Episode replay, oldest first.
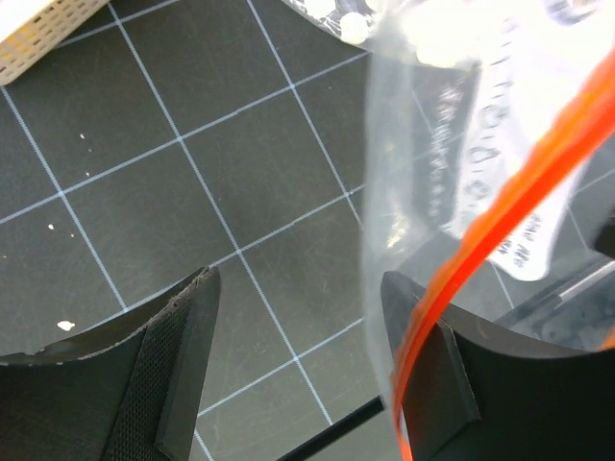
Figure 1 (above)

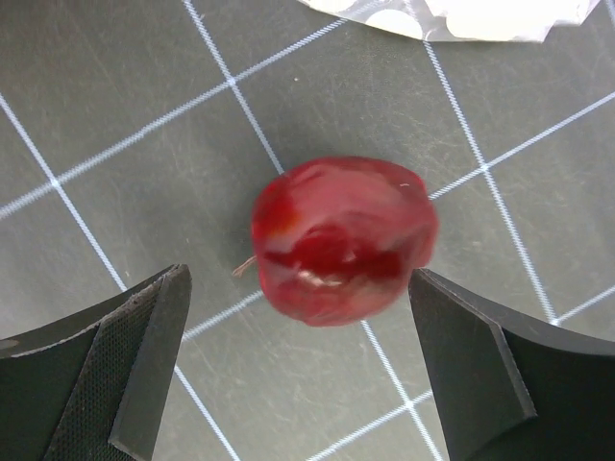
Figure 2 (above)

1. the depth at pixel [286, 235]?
155 mm.
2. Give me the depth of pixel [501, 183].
219 mm.
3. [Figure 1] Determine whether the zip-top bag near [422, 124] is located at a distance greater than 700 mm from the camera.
Nope.
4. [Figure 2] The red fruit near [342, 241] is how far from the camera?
151 mm.
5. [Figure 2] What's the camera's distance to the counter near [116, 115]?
199 mm.
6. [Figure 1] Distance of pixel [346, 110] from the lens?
345 mm.
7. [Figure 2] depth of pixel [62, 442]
72 mm.
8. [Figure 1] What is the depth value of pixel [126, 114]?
312 mm.
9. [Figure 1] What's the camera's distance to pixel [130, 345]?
77 mm.
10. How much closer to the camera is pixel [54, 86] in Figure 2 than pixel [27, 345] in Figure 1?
103 mm.
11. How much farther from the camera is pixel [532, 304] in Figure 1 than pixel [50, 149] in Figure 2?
180 mm.
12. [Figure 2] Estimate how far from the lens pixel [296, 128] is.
207 mm.
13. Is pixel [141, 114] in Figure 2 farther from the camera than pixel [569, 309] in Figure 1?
Nope.
